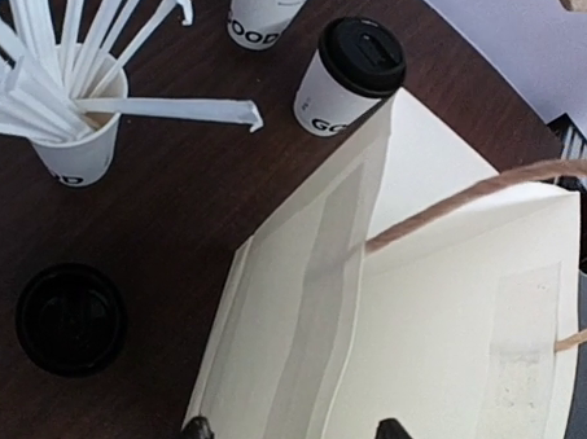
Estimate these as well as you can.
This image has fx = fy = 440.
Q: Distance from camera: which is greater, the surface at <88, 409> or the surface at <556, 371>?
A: the surface at <88, 409>
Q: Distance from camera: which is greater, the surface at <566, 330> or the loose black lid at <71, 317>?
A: the loose black lid at <71, 317>
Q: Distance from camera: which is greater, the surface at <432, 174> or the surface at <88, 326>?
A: the surface at <88, 326>
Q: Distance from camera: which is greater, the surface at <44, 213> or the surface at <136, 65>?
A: the surface at <136, 65>
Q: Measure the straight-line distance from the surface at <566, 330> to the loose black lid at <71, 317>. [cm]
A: 33.7 centimetres
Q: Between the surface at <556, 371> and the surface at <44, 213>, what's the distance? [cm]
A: 39.3 centimetres
